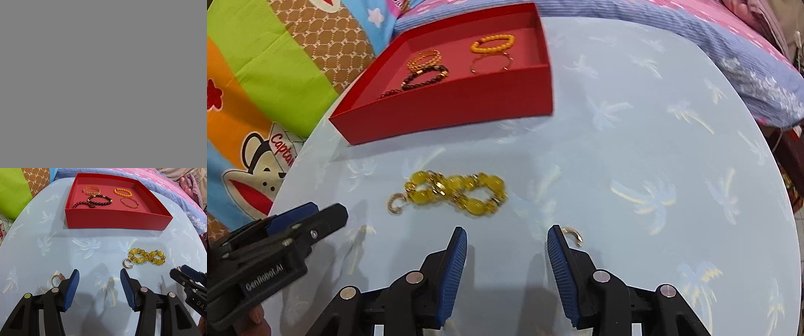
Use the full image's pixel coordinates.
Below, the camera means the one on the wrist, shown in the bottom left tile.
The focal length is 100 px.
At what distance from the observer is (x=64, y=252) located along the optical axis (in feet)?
0.530

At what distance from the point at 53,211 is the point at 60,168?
361 millimetres

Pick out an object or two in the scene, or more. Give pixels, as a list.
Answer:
- orange bead bracelet (122,192)
- thin gold bangle (129,203)
- gold chain bracelet (91,190)

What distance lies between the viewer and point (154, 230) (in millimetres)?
224

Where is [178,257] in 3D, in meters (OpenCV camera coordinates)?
(0.188, 0.017, 0.196)

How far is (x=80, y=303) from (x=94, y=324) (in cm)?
3.8

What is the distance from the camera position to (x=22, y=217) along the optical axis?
0.602 ft

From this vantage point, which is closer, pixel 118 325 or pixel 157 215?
pixel 118 325

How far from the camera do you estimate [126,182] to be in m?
0.313

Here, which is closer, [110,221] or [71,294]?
[71,294]

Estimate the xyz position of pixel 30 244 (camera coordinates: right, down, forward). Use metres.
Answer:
(-0.143, -0.013, 0.155)

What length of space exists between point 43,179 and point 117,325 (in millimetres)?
473

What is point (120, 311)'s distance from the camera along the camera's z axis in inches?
5.05

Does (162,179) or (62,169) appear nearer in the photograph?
(62,169)

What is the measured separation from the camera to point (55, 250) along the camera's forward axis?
0.159 m

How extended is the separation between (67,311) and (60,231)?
14.7 cm

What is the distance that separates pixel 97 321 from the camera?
0.116m

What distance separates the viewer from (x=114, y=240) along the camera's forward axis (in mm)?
190
